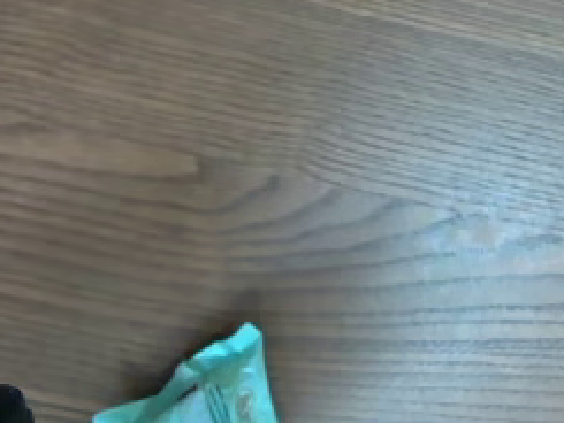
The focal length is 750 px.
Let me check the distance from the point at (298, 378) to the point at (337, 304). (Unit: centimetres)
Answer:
4.0 cm
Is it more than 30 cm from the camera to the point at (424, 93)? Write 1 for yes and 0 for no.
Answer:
1
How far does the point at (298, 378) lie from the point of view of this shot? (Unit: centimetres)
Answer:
37.4 cm
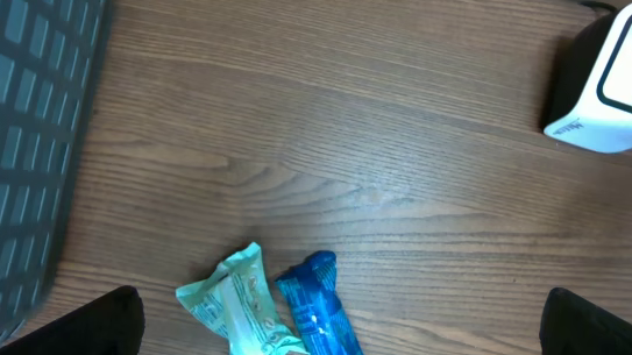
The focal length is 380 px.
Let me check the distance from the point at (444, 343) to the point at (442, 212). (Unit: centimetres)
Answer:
13.1 cm
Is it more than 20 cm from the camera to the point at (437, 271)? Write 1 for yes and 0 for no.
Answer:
1
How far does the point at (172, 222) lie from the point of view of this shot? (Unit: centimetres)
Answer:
36.2 cm
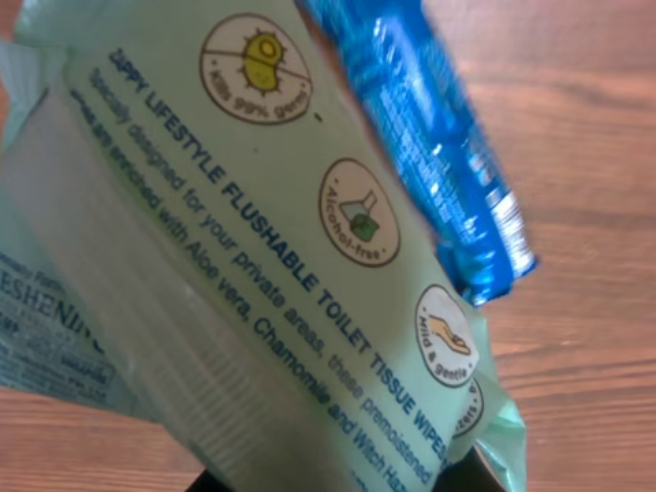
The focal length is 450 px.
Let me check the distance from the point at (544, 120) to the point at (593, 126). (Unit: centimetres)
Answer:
2.7 cm
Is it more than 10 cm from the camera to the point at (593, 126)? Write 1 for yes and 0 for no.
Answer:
1
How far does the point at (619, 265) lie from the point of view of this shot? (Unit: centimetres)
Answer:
25.9 cm
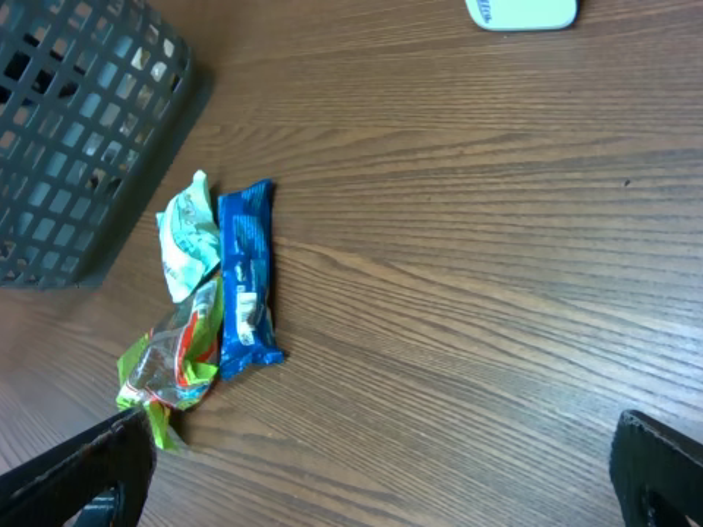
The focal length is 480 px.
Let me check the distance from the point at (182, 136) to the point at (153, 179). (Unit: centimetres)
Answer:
6.6 cm
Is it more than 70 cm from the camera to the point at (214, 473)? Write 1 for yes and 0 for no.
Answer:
0
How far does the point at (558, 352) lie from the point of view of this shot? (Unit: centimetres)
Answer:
30.1 cm
